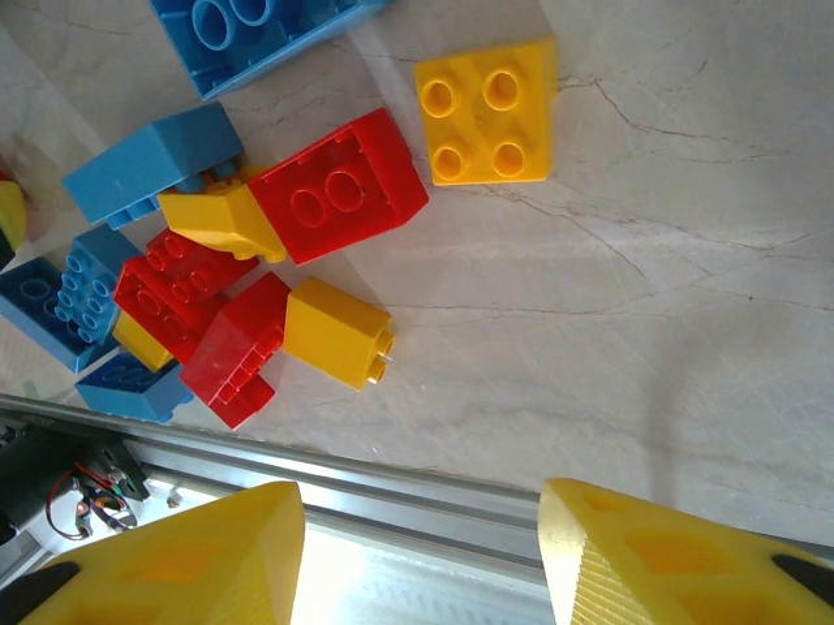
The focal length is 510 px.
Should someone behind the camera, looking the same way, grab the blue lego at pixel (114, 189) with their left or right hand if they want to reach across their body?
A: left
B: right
B
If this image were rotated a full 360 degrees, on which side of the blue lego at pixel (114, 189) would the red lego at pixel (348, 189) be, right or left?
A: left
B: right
B
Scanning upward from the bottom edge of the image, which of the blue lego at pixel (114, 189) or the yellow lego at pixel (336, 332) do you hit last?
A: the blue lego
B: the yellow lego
A
